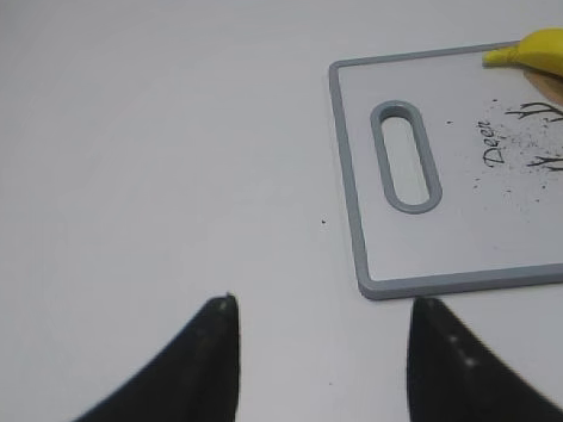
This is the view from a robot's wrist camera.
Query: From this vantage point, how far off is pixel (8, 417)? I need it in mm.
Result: Somewhere near 355 mm.
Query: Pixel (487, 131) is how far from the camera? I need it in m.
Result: Pixel (487, 131) sits about 0.433 m away.
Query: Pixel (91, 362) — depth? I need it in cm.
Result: Close to 36.8 cm.
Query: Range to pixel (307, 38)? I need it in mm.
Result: Its depth is about 530 mm.
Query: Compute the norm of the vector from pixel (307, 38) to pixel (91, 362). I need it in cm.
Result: Approximately 32.8 cm.
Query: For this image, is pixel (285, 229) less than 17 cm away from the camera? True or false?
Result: false
